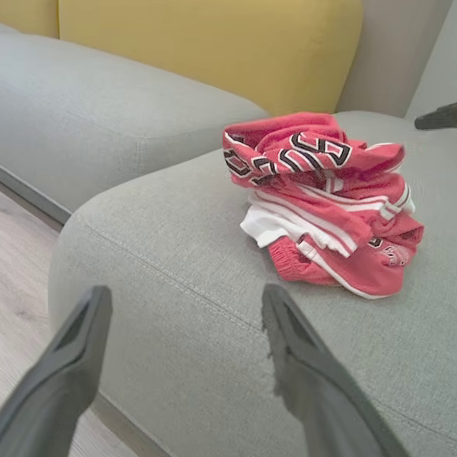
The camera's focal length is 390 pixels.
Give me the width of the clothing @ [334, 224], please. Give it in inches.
Best guess: 7 inches.

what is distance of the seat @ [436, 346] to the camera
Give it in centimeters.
Around 34 centimeters.

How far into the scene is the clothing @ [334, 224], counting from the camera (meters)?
That's 0.36 meters.

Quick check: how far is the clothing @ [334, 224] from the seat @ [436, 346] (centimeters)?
It comes to 14 centimeters.

